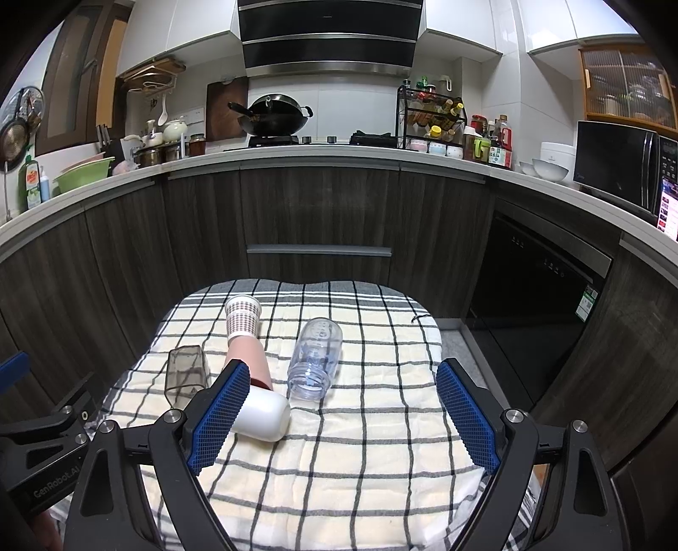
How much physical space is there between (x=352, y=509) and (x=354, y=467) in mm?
58

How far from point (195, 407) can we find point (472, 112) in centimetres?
163.2

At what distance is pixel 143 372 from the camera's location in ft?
1.151

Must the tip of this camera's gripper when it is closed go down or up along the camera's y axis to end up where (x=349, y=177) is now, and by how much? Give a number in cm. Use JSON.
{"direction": "up", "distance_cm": 45.0}

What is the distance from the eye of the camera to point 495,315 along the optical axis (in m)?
0.902

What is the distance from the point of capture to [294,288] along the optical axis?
63.8cm

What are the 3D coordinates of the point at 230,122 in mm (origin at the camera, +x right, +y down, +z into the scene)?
(-658, -991, 1189)

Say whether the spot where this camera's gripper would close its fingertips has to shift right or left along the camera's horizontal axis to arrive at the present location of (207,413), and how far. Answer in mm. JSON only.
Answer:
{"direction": "left", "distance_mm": 47}

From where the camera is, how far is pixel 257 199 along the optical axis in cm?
91.8

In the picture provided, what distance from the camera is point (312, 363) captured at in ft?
1.151

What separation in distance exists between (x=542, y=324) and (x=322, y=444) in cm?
71.7

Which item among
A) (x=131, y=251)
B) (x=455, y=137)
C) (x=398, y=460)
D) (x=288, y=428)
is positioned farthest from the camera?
(x=455, y=137)

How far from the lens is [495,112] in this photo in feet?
3.026

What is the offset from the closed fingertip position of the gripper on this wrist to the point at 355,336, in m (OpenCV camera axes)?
(0.022, 0.048, 0.360)

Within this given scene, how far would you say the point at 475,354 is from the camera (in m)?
1.032

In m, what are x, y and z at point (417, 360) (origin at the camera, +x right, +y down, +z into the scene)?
(0.131, 0.120, 0.434)

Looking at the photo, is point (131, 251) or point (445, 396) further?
point (131, 251)

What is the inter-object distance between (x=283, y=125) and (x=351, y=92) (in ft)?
1.724

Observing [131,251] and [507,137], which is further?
[507,137]

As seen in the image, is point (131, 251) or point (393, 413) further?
point (131, 251)

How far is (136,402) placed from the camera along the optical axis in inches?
11.62

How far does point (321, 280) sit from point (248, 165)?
1.832 feet

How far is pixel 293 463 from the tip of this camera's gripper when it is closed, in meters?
0.228

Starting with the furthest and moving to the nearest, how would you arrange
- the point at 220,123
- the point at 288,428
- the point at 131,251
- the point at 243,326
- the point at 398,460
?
1. the point at 220,123
2. the point at 131,251
3. the point at 243,326
4. the point at 288,428
5. the point at 398,460

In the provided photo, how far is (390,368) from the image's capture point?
0.418 m

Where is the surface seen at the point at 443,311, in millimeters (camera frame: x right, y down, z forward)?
(477, 94, 1169)

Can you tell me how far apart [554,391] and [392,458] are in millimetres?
597
